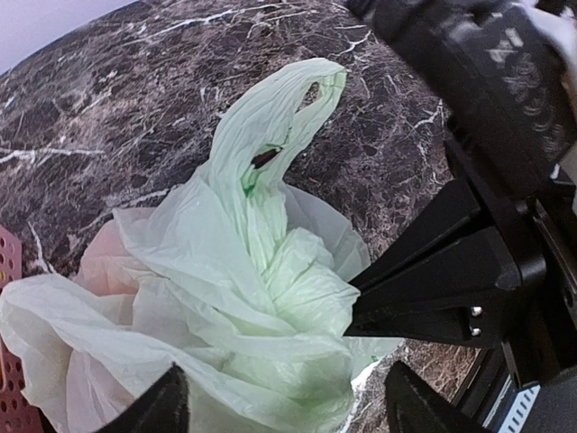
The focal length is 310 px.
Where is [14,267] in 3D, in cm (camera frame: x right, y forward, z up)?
(-23.4, 20.0, -4.4)

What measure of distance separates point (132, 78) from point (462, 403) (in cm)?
51.6

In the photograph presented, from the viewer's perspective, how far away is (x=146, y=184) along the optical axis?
0.893 feet

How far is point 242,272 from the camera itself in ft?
0.34

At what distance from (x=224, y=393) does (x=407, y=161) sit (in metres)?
0.33

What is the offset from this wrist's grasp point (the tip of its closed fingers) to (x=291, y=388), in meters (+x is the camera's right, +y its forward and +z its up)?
(0.001, 0.006, -0.006)

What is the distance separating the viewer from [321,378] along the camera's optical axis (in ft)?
0.33

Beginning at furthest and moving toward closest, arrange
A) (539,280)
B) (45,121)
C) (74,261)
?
(45,121) → (74,261) → (539,280)

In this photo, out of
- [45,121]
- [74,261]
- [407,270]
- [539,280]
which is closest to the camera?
[539,280]

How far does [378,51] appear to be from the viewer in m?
0.43

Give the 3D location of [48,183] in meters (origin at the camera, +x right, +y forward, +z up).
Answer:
(-0.237, 0.253, 0.035)

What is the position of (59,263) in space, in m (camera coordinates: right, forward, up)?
(-0.199, 0.226, -0.041)

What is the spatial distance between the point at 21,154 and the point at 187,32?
0.28m

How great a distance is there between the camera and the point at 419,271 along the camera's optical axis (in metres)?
0.10

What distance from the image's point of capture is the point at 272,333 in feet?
0.33

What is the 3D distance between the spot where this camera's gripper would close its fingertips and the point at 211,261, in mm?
48

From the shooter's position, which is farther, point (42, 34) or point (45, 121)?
point (42, 34)

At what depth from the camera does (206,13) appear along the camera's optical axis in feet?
1.32

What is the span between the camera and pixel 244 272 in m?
0.10

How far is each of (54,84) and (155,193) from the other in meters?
0.24

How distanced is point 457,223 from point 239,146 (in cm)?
8.6

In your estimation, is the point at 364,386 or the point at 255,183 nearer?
the point at 364,386

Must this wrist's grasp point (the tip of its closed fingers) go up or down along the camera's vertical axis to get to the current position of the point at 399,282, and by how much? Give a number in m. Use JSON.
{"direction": "up", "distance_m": 0.032}

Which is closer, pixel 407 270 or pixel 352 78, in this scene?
pixel 407 270

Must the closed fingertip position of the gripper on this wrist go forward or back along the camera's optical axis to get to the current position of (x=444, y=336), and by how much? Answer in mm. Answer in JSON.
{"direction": "forward", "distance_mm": 18}

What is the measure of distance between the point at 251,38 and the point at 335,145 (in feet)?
0.69

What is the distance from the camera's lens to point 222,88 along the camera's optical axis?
1.104ft
